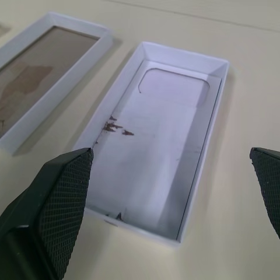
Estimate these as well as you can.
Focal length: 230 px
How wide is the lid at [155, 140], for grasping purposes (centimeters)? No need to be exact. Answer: 10 cm
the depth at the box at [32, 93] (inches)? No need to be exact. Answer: 9 in
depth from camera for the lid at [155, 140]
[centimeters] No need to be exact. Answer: 20 cm
